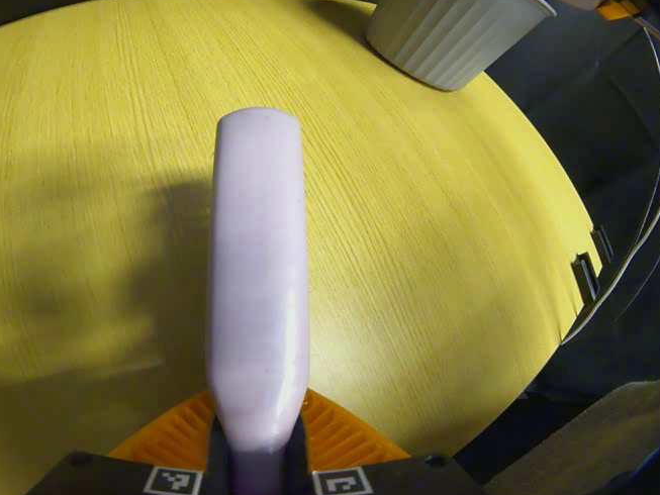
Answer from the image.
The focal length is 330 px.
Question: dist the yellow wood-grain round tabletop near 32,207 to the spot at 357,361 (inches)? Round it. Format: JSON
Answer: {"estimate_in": 9}

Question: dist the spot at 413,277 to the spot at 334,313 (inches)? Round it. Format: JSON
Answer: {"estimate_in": 3}

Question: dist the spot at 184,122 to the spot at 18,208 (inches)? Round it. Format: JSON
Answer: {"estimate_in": 5}

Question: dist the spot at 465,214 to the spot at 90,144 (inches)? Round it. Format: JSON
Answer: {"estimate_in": 12}

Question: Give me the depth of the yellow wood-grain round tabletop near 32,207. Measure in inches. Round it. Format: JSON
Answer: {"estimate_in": 5}

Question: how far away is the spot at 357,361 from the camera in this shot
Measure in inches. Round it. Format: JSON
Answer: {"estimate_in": 8}

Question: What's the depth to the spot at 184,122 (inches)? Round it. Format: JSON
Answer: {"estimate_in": 8}

